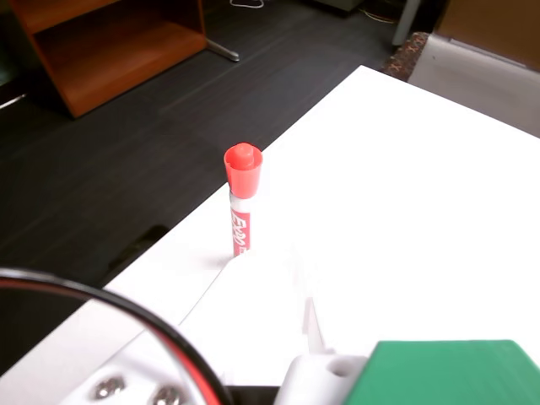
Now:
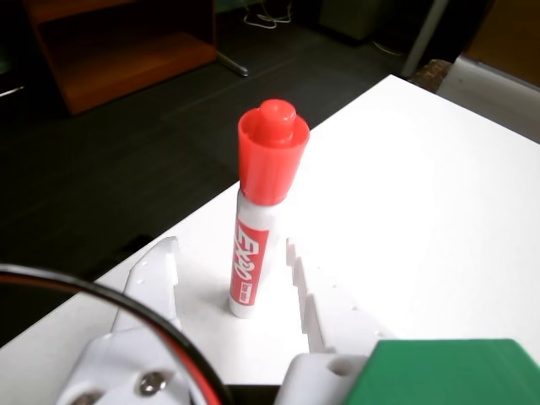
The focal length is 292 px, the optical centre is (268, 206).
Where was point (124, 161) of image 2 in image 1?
[131, 158]
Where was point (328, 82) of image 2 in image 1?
[320, 58]
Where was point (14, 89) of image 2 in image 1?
[16, 98]
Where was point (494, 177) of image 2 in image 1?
[444, 152]
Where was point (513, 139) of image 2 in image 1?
[466, 116]
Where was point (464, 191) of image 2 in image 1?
[417, 167]
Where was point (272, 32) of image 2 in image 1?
[260, 11]
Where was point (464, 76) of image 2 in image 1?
[437, 53]
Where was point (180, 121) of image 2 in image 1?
[179, 113]
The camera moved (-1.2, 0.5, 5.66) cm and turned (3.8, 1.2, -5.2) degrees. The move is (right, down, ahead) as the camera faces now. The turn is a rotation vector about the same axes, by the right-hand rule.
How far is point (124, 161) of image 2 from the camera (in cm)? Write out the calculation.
Match in image 1: (131, 158)
Lens distortion: small
With the camera's turn undone = (131, 158) rotated by (-3.8, -1.2, 5.2) degrees = (129, 165)
Parallax in x = 129 − 124 = 5 px, too small to triangulate
Depth ≈ 101.5 cm
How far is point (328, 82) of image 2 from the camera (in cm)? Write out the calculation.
Match in image 1: (320, 58)
Lens distortion: small
With the camera's turn undone = (320, 58) rotated by (-3.8, -1.2, 5.2) degrees = (324, 87)
Parallax in y = 87 − 82 = 5 px, too small to triangulate
Depth ≈ 150.3 cm
